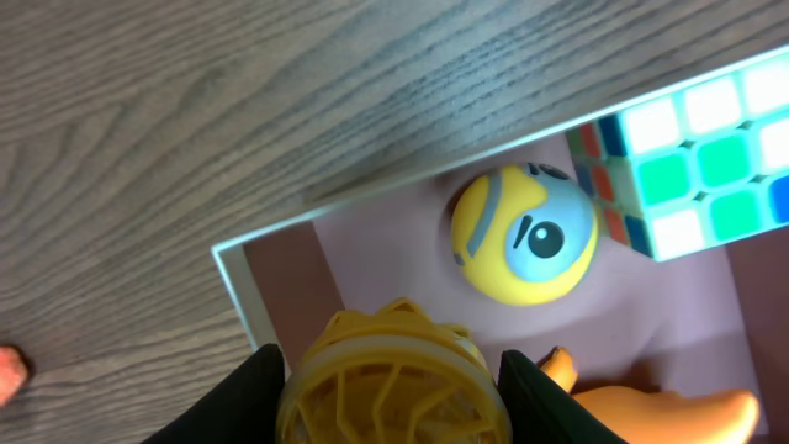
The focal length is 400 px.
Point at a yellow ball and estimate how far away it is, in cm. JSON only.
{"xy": [524, 222], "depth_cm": 14.0}
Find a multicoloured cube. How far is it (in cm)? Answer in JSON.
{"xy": [681, 159], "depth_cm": 13.2}
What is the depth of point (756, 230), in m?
0.135
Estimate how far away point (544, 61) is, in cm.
18.4
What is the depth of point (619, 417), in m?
0.166
